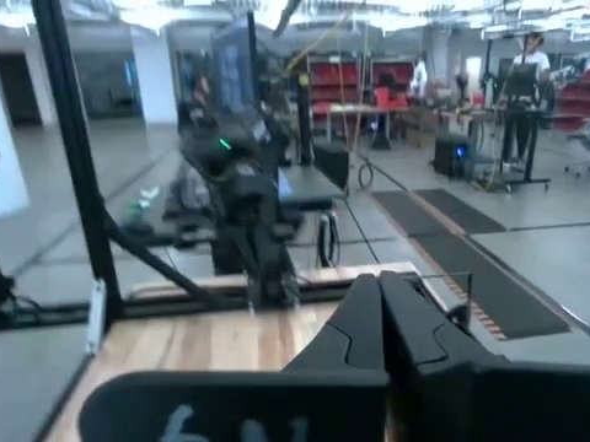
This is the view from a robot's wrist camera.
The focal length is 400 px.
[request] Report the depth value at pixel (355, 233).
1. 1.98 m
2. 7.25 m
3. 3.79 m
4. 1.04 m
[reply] 3.
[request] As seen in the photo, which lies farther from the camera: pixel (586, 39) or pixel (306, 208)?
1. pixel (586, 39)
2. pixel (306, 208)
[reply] 1.
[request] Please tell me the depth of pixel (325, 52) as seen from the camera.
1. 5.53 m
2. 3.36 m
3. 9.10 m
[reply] 1.
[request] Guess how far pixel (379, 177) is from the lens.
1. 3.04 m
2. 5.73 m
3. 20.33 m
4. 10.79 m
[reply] 2.
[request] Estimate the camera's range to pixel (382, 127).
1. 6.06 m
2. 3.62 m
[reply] 1.
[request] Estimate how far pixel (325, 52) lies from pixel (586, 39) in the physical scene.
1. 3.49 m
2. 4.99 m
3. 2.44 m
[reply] 1.
